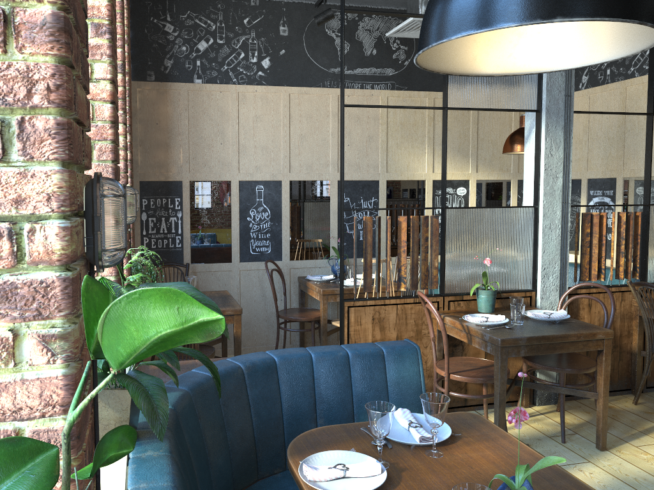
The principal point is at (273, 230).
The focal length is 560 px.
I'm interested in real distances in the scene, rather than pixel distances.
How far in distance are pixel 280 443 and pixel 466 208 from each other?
222 centimetres

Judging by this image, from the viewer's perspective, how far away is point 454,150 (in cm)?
571

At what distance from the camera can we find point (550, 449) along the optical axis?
3.34m

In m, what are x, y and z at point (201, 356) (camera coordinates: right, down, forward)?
(-0.22, 0.39, 1.75)

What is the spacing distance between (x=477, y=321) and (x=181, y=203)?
9.20ft

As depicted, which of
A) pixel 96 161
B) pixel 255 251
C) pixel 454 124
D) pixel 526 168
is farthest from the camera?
pixel 454 124

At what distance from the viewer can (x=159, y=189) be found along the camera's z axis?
5079 mm

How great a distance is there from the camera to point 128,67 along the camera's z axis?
419cm

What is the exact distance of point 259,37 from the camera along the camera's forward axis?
205 inches

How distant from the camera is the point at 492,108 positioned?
150 inches

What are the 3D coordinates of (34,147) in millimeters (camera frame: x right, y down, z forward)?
(-295, -102, 694)

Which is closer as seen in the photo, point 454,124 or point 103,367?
point 103,367

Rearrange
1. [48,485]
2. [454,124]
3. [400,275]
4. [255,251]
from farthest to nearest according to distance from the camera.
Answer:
1. [454,124]
2. [255,251]
3. [400,275]
4. [48,485]

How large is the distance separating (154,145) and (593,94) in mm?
4210

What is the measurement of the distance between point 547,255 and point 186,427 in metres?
3.03

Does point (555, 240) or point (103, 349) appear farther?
point (555, 240)

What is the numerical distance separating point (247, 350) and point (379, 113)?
2621 mm

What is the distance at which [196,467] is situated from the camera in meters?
1.94

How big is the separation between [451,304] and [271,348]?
208cm

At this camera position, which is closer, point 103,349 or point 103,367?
point 103,349

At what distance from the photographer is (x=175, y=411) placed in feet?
6.27

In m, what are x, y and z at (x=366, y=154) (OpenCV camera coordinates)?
(0.90, -0.74, 5.50)

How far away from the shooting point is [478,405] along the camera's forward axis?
12.9 ft
